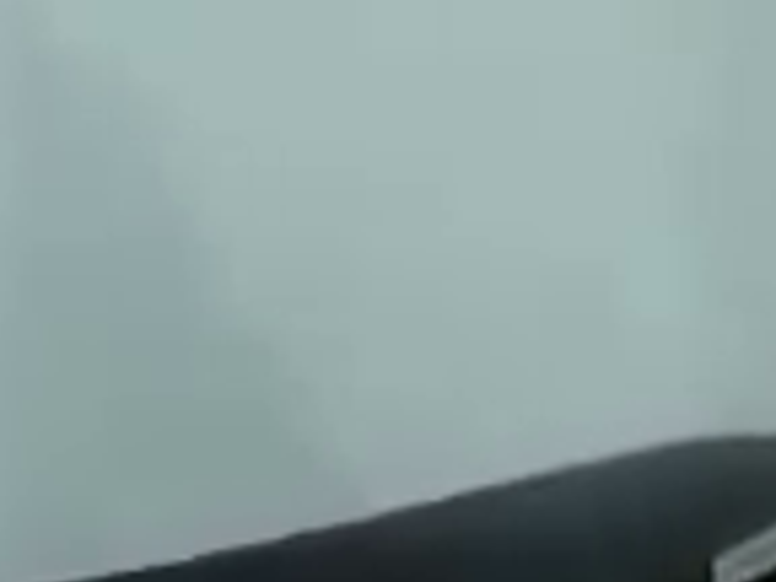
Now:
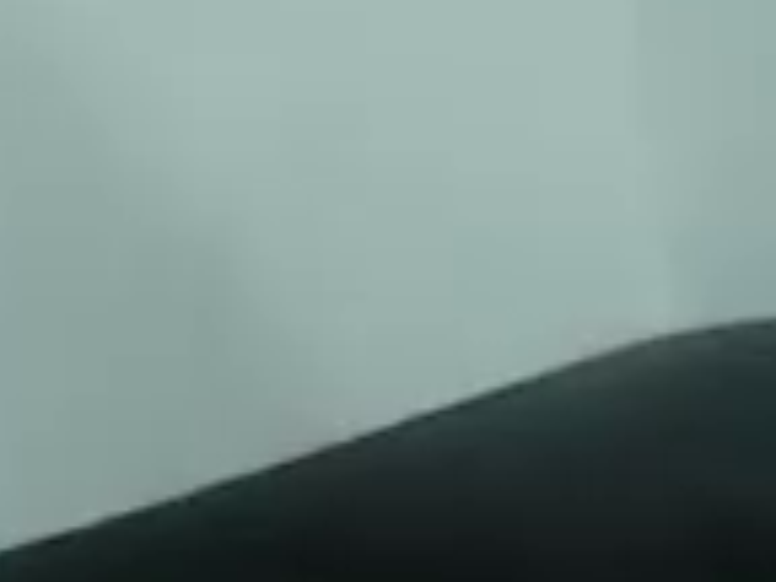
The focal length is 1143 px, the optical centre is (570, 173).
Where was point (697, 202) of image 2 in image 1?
[728, 308]
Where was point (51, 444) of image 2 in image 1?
[72, 493]
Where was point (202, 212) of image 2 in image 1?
[241, 279]
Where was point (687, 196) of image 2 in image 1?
[717, 301]
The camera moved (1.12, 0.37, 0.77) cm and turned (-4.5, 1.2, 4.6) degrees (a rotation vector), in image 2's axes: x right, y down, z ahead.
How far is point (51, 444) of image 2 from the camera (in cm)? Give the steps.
Match in image 1: (72, 493)
Lens distortion: too large to triangulate
Depth by eye: about 54.0 cm
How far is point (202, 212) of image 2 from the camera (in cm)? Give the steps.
Match in image 1: (241, 279)
Lens distortion: too large to triangulate
Depth by eye: about 62.3 cm
